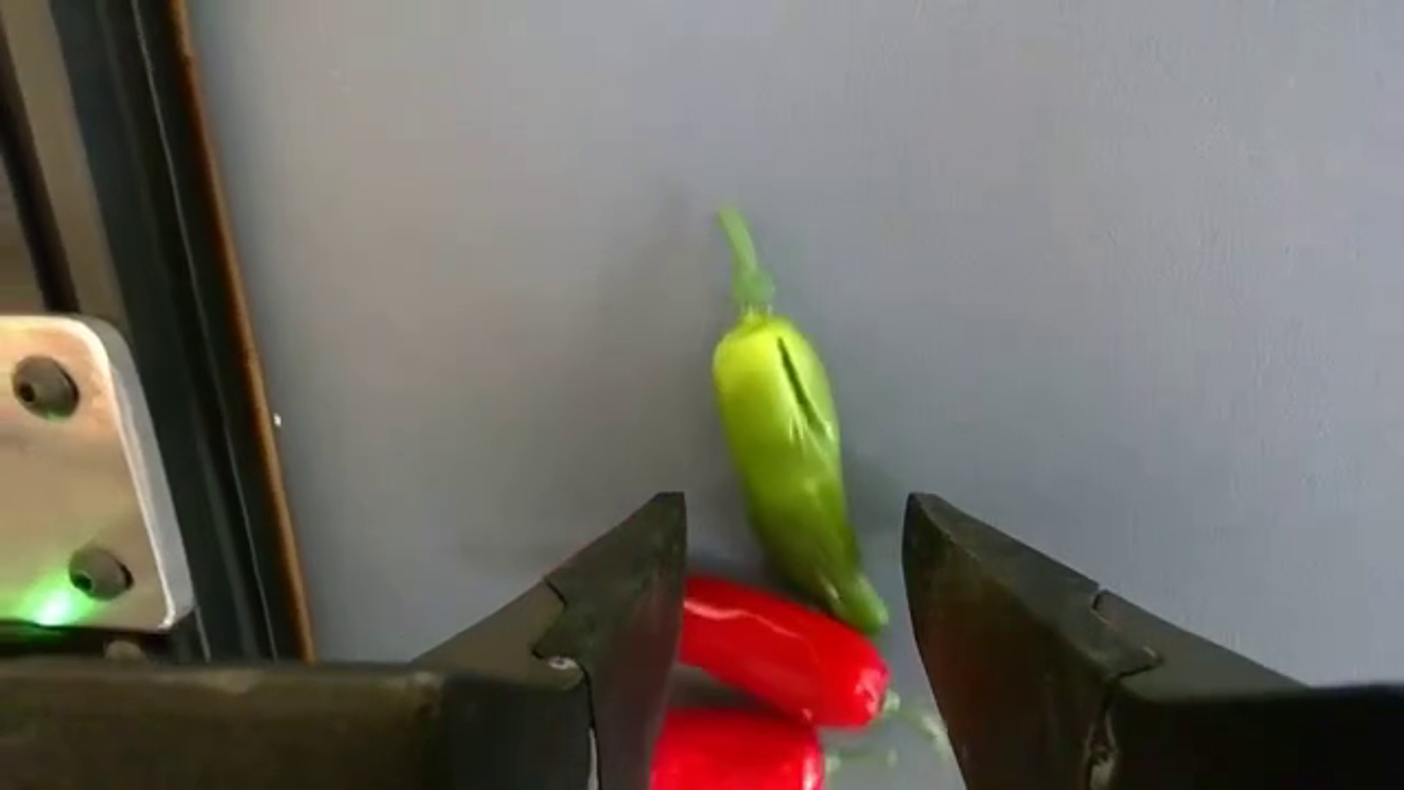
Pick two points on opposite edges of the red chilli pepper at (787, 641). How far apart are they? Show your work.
Physical span ≈ 1.4 cm
Endpoints: (761, 695), (803, 609)
Apparent span = √((803 - 761)² + (695 - 609)²) = 96 px
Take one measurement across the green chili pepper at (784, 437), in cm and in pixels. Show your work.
Physical span ≈ 6.2 cm
Endpoints: (725, 210), (829, 611)
Apparent span = √((829 - 725)² + (611 - 210)²) = 414 px
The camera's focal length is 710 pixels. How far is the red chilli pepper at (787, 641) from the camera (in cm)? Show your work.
Depth = focal length × physical span / apparent span = 710 × 1.4 / 96 = 10.4 cm
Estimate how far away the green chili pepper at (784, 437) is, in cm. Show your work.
Depth = focal length × physical span / apparent span = 710 × 6.2 / 414 = 10.6 cm
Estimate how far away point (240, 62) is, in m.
0.11
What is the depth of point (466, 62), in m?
0.10
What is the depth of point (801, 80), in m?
0.10
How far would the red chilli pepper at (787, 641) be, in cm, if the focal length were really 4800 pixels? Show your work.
Depth = focal length × physical span / apparent span = 4800 × 1.4 / 96 = 70.0 cm
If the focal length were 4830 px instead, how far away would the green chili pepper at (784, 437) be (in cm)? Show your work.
Depth = focal length × physical span / apparent span = 4830 × 6.2 / 414 = 72.3 cm
